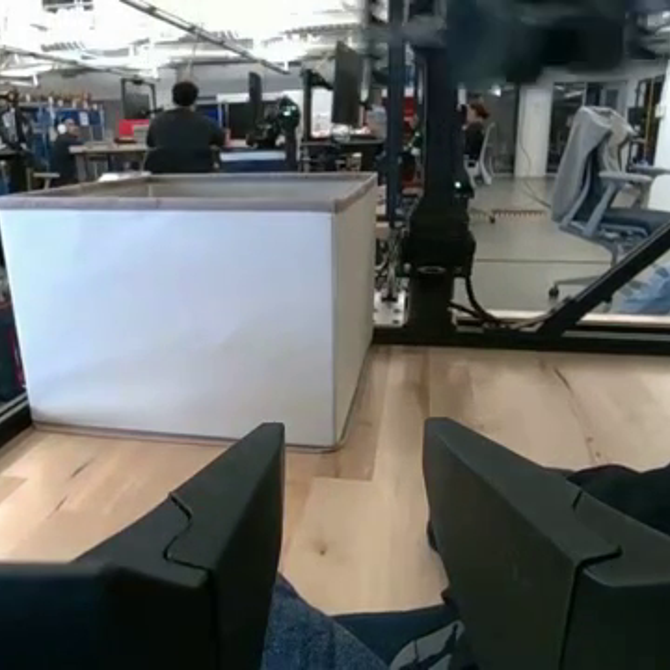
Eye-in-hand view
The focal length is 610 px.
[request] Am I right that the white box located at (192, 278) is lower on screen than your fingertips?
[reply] No.
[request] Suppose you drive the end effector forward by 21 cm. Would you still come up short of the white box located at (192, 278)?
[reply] yes
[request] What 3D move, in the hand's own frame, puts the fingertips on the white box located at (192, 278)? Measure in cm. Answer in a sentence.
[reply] The TCP reaches the white box located at (192, 278) after a tool-frame translation of 9.8 cm left, 6.1 cm down and 36.8 cm forward.
